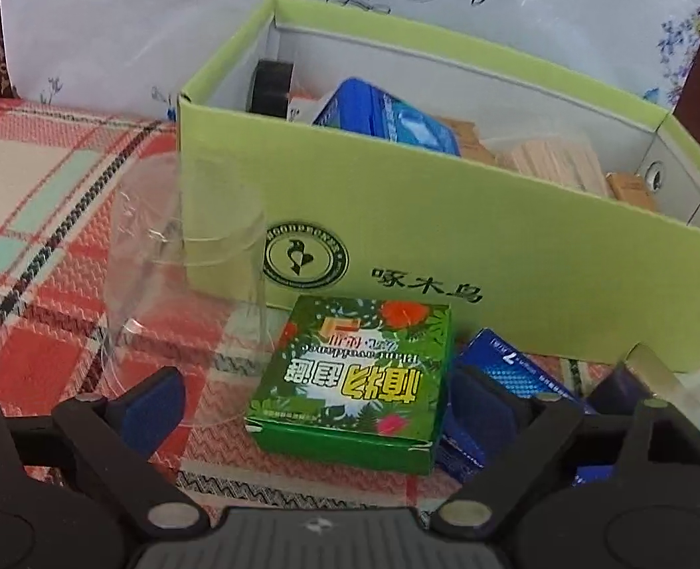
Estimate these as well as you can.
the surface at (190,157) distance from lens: 5.9 in
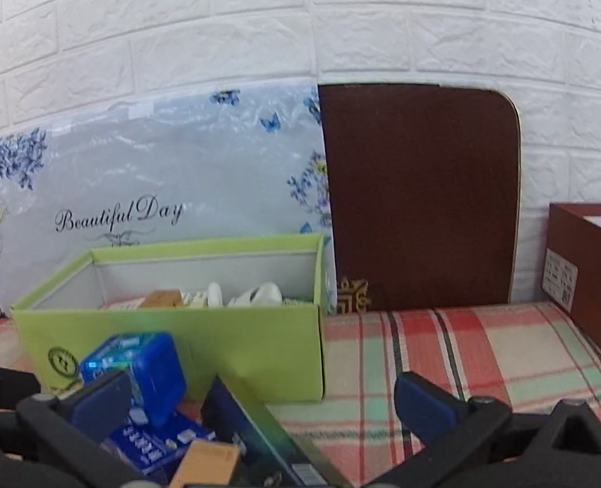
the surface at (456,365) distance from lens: 13.0 in
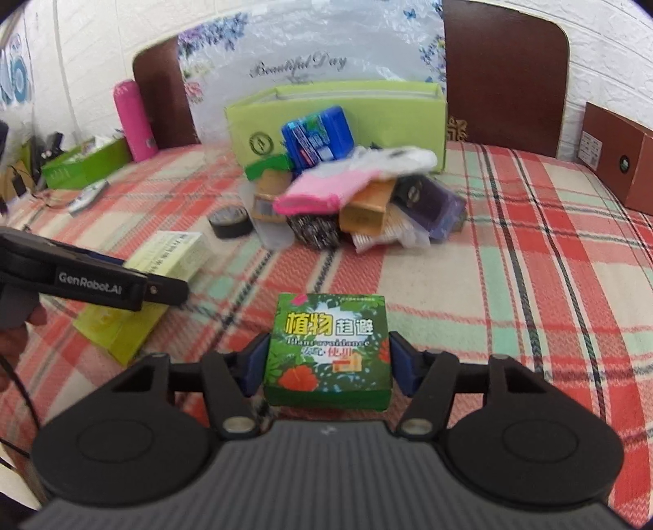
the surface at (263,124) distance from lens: 13.7 in
